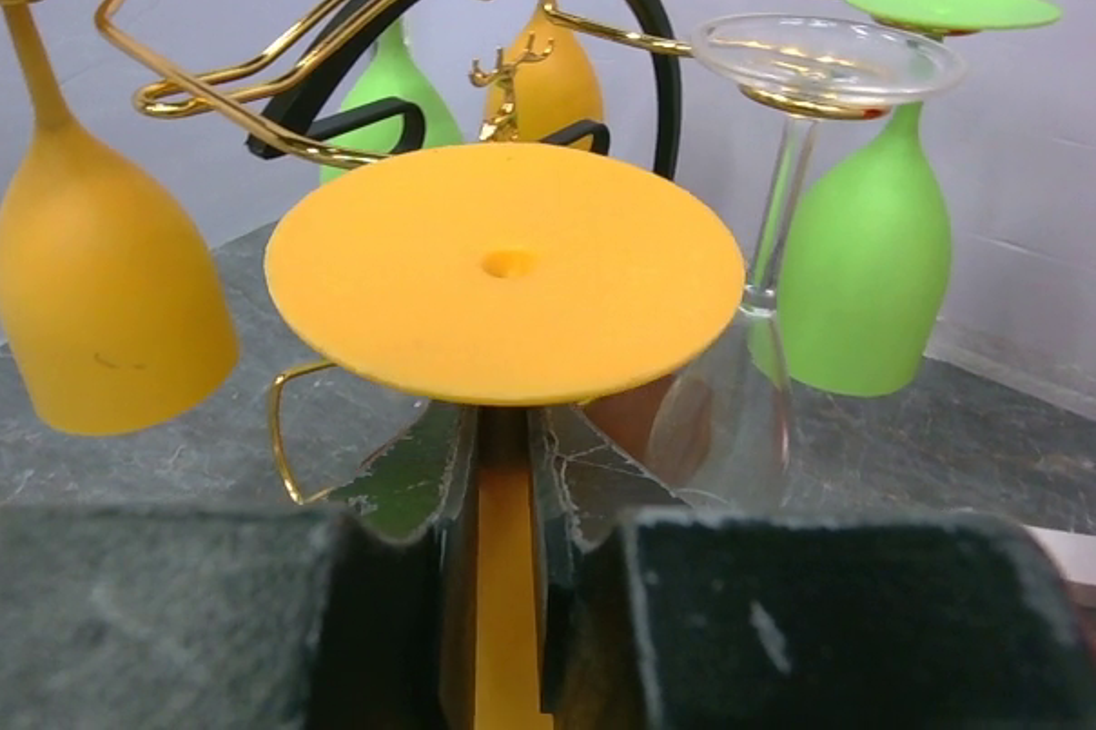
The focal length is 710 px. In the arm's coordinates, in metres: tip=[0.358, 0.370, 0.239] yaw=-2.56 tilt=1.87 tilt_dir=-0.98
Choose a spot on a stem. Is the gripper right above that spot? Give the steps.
Stem: pixel (49, 104)
Spot straight below the gripper: (506, 376)
Offset right in the image ≈ -0.155 m
Offset up in the image ≈ 0.117 m
Image right, in the arm's axes = (cos(yaw), sin(yaw)) = (cos(-2.56), sin(-2.56)) = (-0.836, -0.549)
Image up, in the arm's axes = (-sin(yaw), cos(yaw)) = (0.549, -0.836)
Move = offset right · image right + offset up · image up = -0.155 · (-0.836, -0.549) + 0.117 · (0.549, -0.836) = (0.194, -0.013) m
Target = tip + move = (0.358, 0.370) + (0.194, -0.013) = (0.552, 0.357) m
Length of the move = √(0.194² + (-0.013)²) = 0.194 m
Lined up (within 0.02 m)? 0.194 ≥ 0.02, so no
